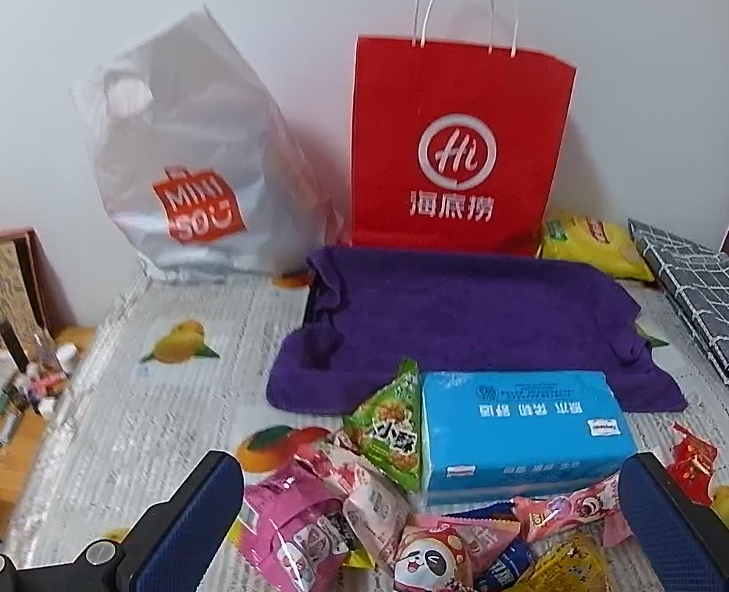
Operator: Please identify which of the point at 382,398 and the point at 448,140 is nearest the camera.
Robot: The point at 382,398
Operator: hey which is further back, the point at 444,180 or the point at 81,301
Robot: The point at 81,301
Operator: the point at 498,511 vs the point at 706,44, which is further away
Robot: The point at 706,44
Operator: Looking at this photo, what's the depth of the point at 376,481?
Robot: Approximately 27.5 cm
